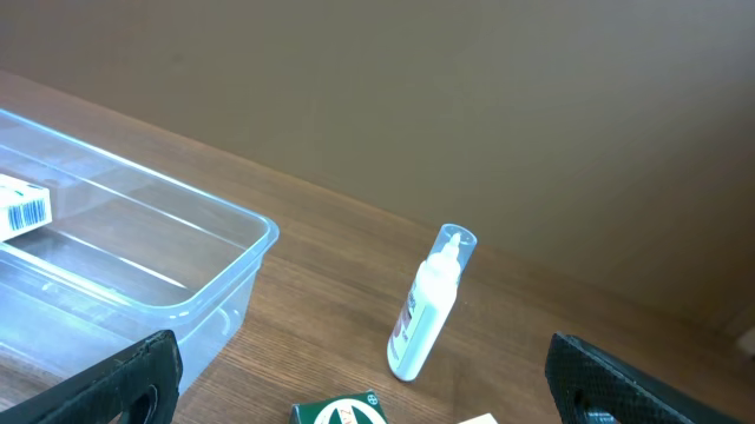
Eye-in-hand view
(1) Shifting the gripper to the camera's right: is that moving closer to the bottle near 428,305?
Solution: Yes.
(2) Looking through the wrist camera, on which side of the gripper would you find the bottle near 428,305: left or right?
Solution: Right.
